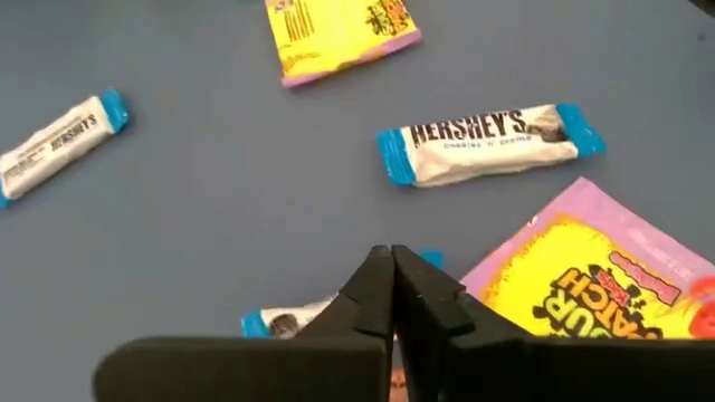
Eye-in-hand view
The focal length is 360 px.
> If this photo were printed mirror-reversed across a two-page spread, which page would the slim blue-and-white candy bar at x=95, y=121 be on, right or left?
Right
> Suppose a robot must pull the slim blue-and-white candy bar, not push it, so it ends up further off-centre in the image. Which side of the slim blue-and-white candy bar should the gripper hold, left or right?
Left
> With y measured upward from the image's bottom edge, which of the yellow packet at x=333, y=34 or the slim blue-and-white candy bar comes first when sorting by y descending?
The yellow packet
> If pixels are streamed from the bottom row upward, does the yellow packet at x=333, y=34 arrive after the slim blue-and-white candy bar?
Yes
